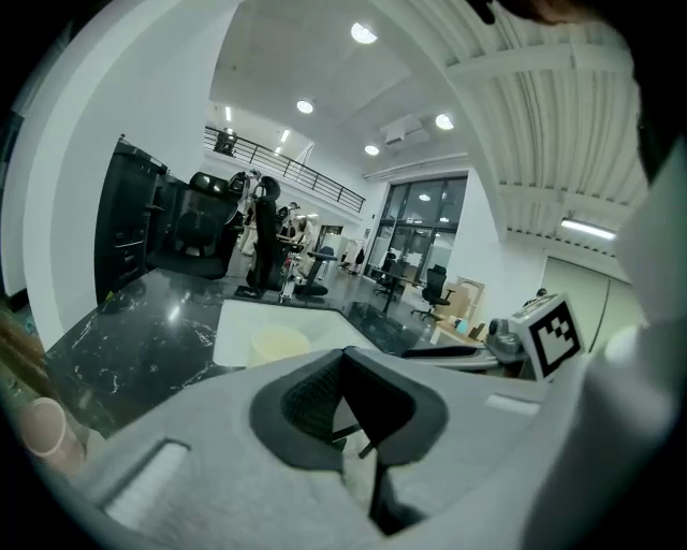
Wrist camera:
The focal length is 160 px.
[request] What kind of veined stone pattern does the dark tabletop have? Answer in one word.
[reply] Marble
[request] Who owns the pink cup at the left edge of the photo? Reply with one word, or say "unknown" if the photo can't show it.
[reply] Unknown
[request] depth of the surface at (x=435, y=213)
[reply] 4.9 m
[request] How far back from the lens is the mug at (x=279, y=343)?
[reply] 0.2 m
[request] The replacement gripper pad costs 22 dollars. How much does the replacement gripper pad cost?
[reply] The replacement gripper pad costs 22 dollars.
[request] The surface at (x=389, y=255) — depth?
[reply] 3.9 m
[request] What's the distance from my viewpoint to the surface at (x=412, y=130)?
[reply] 3.9 m
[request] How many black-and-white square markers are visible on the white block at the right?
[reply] There is one black-and-white marker.
